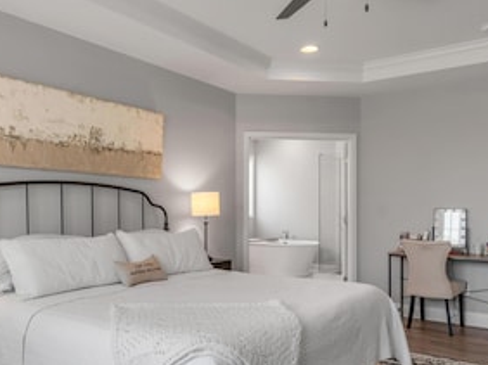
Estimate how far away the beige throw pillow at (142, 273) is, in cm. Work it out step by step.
Edge pixels: (119, 276), (163, 267)
Physical span ≈ 30.3 cm
Span in the image = √((163 - 119)² + (276 - 267)²) = 45 px
Focal length ≈ 480 px
Depth = focal length · physical span / span in the image = 480 · 30.3 / 45 = 323.2 cm
